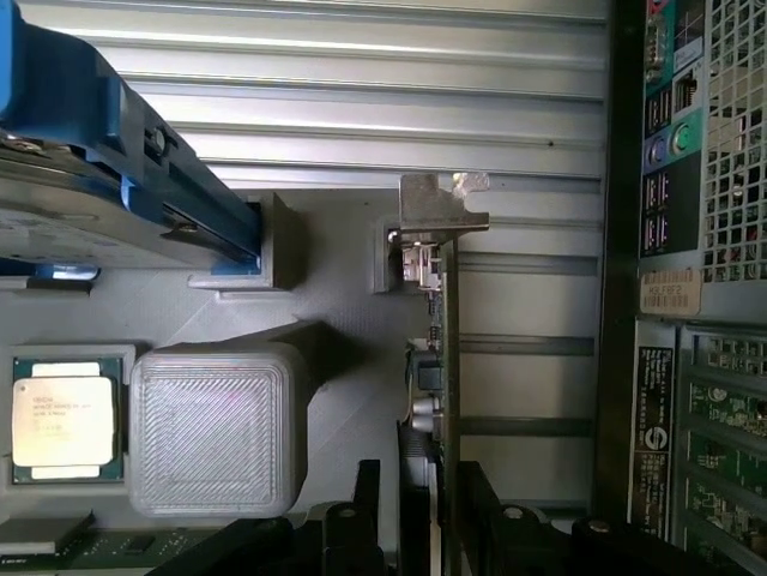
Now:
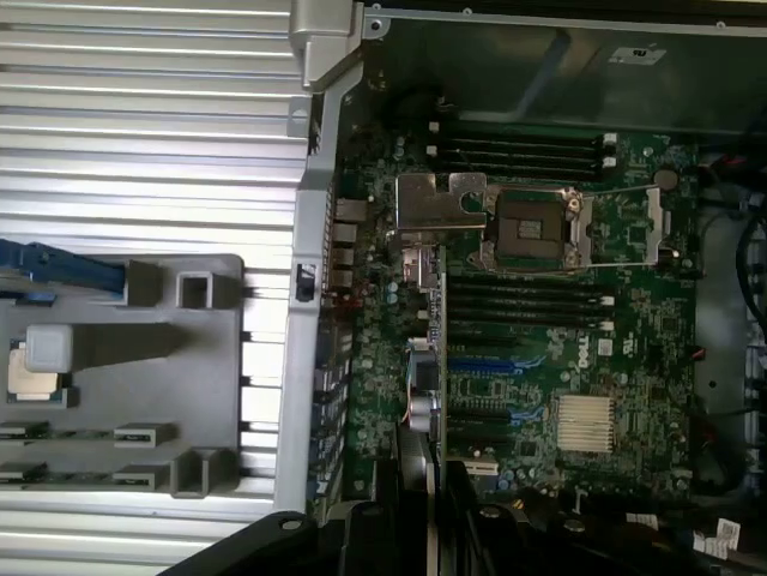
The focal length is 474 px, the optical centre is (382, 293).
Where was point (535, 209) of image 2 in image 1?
out of view
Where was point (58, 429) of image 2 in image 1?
[114, 528]
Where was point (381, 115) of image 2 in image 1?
out of view
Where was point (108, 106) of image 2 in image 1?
out of view
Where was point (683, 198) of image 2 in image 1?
out of view
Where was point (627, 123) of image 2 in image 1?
out of view
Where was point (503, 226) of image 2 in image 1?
out of view
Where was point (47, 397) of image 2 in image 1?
[94, 473]
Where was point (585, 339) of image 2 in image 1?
out of view
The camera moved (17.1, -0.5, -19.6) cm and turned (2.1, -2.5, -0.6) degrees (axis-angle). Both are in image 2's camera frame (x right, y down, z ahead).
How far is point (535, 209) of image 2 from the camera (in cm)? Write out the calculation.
Match in image 1: out of view, so can't triangulate
Estimated depth ≈ 39.9 cm
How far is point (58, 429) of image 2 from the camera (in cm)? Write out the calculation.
Match in image 1: (114, 528)
Lens distortion: small
With the camera's turn undone = (114, 528) rotated by (-2.1, 2.5, 0.6) degrees = (133, 541)
Parallax in y = 541 - 429 = 112 px
Pixels from centre = 541 - 293 = 248 px
Depth = (focal length · move down - pixels from centre · move ahead) / parallax = (474 · (-0.5) - 248 · (-19.6)) / 112 = (-237 - (-4860.8)) / 112 = 4623.8 / 112 = 41.3 cm
